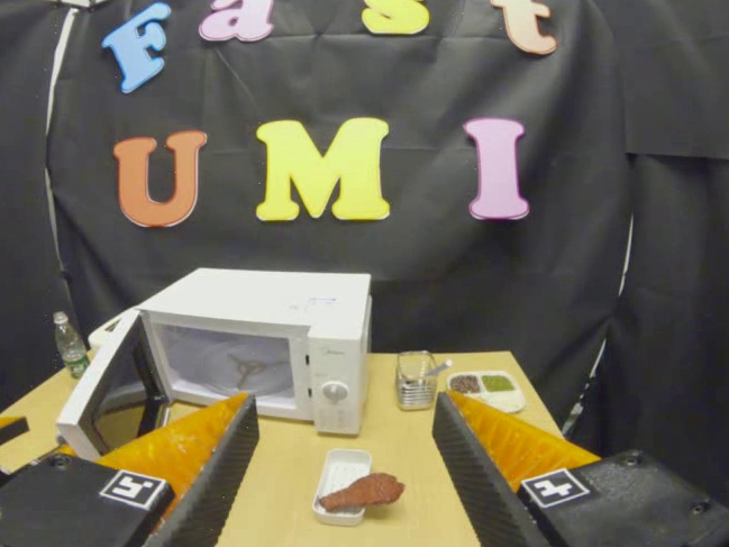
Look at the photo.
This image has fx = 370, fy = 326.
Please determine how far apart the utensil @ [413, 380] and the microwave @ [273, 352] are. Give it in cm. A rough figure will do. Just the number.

29

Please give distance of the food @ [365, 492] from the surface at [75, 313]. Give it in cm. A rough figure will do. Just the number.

123

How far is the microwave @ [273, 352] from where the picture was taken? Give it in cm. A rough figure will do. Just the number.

69

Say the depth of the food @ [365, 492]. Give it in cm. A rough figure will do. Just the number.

39

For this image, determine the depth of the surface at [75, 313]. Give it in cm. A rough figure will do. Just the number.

100

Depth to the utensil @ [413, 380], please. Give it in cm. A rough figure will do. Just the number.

69

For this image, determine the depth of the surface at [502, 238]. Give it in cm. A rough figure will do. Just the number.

94

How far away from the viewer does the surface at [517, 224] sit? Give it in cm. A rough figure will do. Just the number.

93

